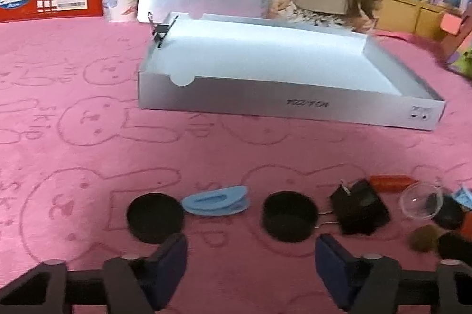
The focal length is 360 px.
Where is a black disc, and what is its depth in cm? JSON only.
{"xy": [154, 216], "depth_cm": 19.8}
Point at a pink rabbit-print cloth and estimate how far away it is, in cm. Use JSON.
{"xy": [14, 157], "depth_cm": 22.5}
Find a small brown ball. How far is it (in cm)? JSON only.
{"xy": [422, 240], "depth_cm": 20.5}
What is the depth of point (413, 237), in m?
0.210
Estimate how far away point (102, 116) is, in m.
0.285
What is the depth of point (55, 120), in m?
0.270
